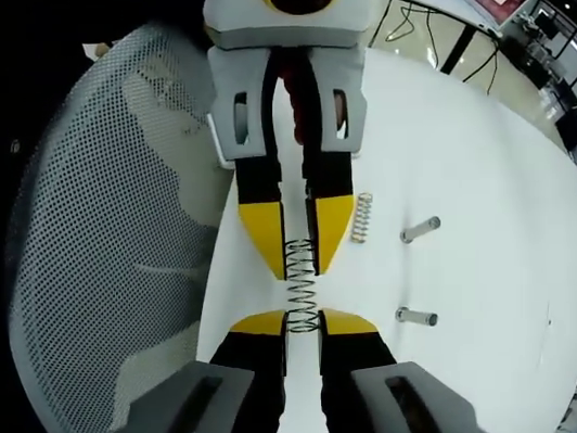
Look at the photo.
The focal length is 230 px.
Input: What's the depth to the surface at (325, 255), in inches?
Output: 4.9
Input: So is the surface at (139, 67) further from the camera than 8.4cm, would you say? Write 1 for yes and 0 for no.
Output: 1
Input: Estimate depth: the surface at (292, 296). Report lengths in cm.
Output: 21.1
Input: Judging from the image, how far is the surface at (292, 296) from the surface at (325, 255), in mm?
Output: 105
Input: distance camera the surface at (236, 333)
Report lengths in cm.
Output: 8.4
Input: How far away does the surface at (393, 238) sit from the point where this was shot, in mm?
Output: 228
